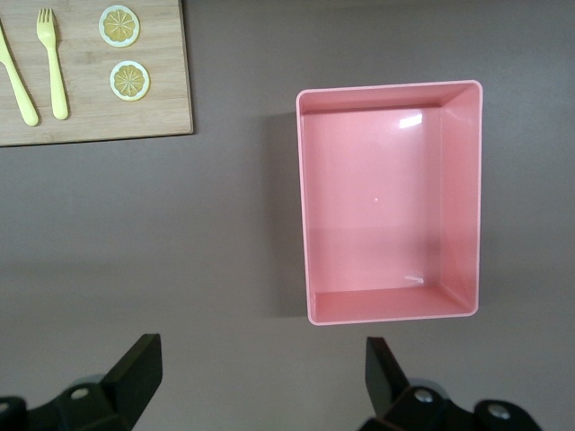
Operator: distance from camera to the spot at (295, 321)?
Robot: 59.1 centimeters.
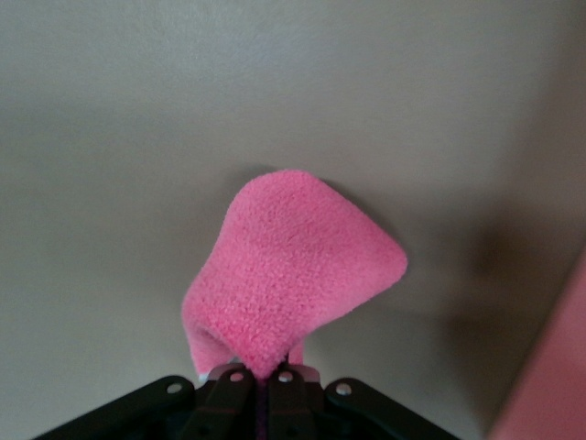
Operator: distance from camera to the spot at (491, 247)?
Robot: 20.5 centimeters.
